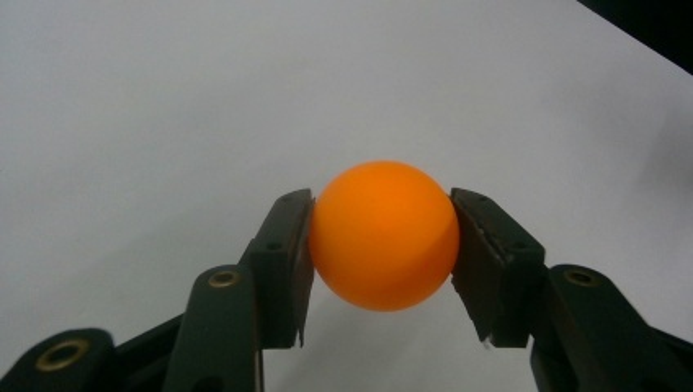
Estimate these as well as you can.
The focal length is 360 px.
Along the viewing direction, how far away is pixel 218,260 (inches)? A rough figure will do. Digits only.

6

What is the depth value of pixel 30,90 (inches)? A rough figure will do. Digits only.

7

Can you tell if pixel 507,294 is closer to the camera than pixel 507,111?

Yes.

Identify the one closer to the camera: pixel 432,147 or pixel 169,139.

pixel 169,139

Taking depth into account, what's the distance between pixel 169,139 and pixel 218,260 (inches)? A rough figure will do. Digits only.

3

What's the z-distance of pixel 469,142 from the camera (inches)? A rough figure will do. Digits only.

9

